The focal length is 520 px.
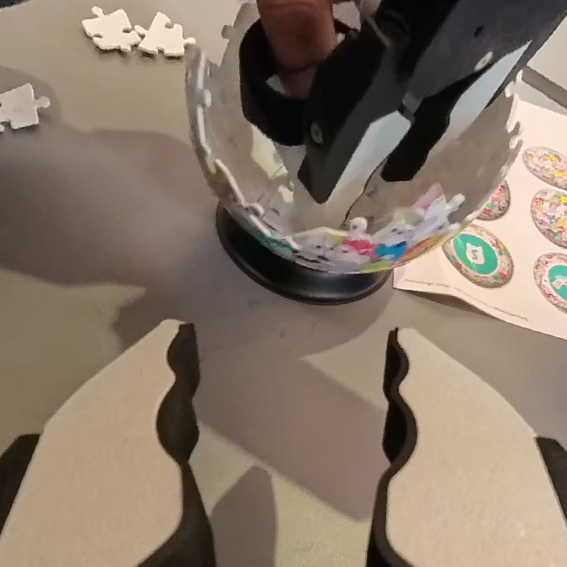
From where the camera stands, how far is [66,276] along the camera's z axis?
0.219 meters

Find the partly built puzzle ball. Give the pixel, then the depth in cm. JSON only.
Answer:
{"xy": [344, 253], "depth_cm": 19.2}

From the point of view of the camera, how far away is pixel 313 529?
0.570ft

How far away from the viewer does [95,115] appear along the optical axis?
0.933 ft

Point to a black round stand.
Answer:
(304, 277)

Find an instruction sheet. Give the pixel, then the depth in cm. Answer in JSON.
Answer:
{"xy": [546, 237], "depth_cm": 30.8}

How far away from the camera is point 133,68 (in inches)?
12.41
